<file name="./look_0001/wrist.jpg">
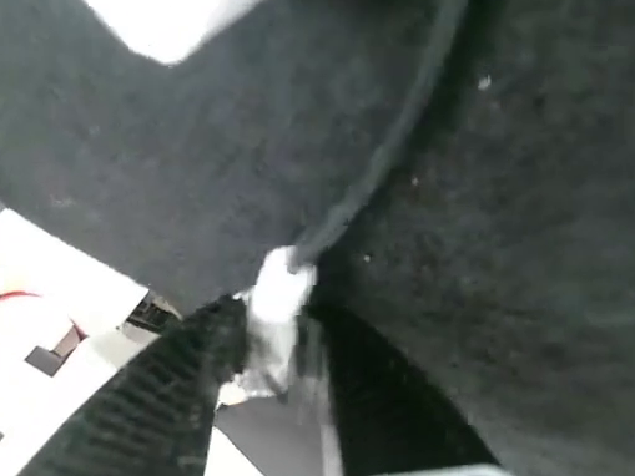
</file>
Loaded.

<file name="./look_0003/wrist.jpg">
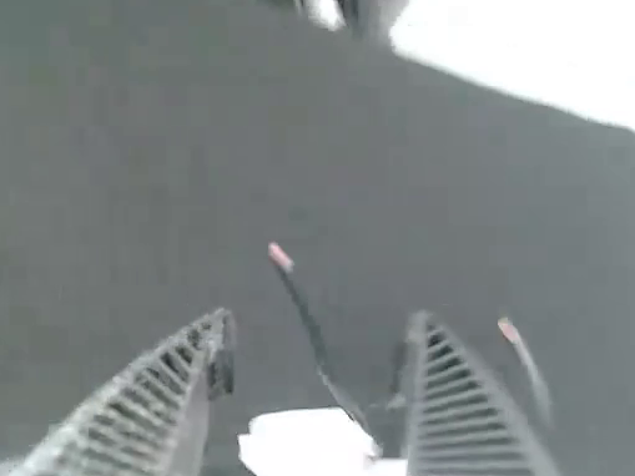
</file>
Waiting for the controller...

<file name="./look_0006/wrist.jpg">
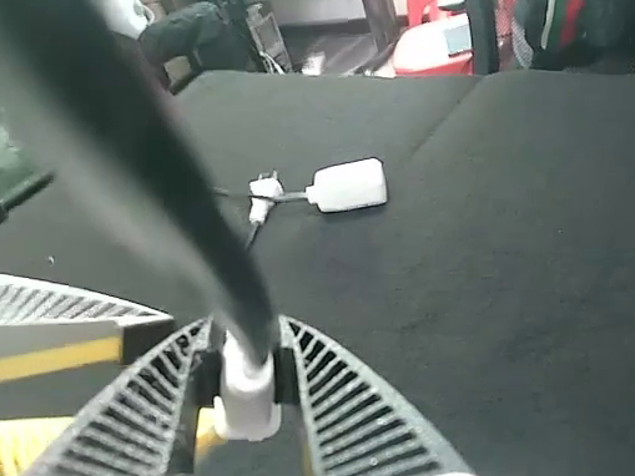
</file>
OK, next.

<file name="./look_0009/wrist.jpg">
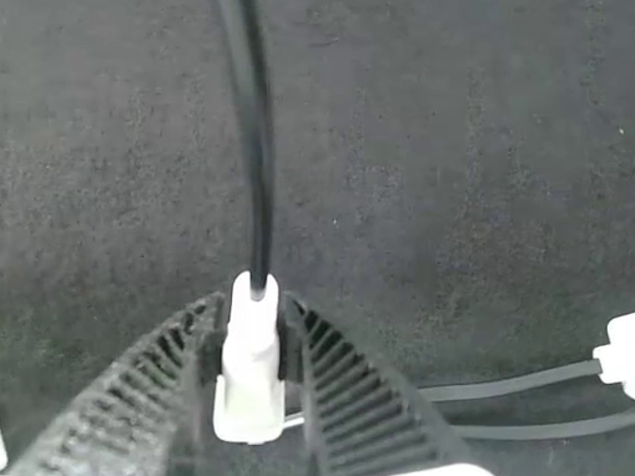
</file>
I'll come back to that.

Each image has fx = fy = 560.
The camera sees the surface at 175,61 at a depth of 22 centimetres.
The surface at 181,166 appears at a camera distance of 22 centimetres.
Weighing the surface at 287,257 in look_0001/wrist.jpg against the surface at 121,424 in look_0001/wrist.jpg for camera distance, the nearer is the surface at 121,424 in look_0001/wrist.jpg.
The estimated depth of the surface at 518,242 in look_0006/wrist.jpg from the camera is 32 centimetres.
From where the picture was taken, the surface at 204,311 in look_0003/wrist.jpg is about 30 centimetres away.
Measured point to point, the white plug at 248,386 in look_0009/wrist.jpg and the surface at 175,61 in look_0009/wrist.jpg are 15 centimetres apart.
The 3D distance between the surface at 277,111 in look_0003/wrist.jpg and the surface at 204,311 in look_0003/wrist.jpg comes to 15 centimetres.
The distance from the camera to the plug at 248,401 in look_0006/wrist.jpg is 11 centimetres.
